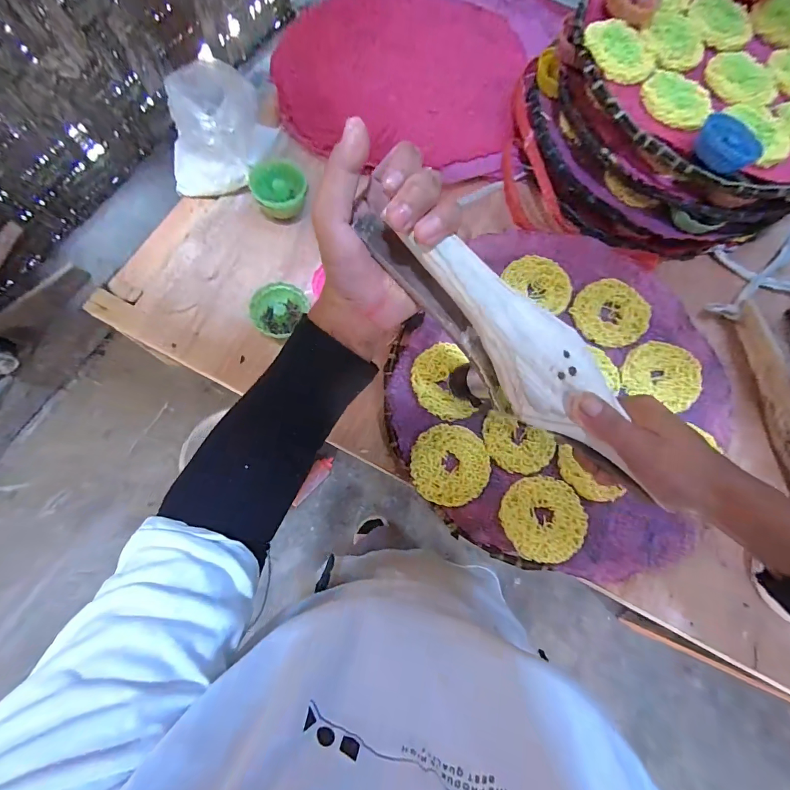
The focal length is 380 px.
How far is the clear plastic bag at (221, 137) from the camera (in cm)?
43.6
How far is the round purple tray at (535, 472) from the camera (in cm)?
40.5
